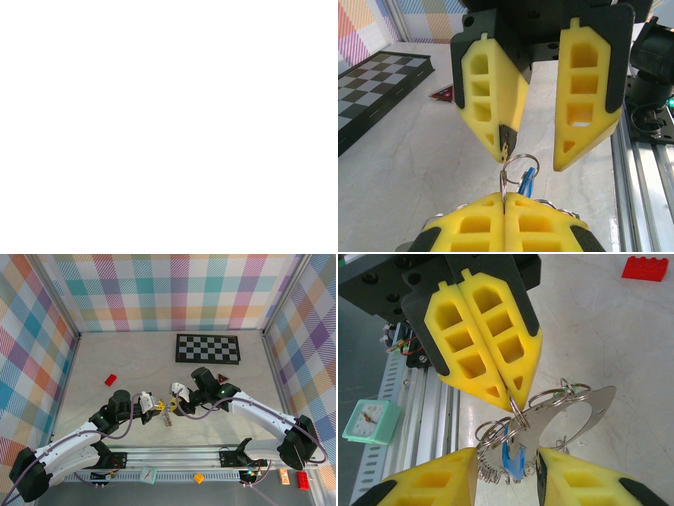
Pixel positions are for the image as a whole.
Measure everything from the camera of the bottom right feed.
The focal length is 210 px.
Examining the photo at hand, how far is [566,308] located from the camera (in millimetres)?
369

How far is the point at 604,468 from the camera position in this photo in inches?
2.75

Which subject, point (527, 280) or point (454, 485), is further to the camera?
point (527, 280)

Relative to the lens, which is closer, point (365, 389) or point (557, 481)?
point (557, 481)

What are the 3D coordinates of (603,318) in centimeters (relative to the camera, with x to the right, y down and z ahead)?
(16.7, -10.4, 34.3)

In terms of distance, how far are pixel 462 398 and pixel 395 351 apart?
7.22 inches

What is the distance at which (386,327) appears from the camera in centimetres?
42.5

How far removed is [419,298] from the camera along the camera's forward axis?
0.088 metres

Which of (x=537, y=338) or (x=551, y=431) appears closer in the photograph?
(x=537, y=338)

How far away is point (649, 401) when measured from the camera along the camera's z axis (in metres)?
0.266

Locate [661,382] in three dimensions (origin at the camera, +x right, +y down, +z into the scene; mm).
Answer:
(212, 2, 275)

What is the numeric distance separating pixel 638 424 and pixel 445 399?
0.887ft

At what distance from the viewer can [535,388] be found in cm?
30.7

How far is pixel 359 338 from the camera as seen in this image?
437 mm

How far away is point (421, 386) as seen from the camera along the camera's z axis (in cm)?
34.8

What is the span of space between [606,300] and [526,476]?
0.319 m

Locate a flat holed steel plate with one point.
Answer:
(590, 406)

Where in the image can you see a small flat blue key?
(515,466)

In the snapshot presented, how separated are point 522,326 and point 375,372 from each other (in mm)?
385
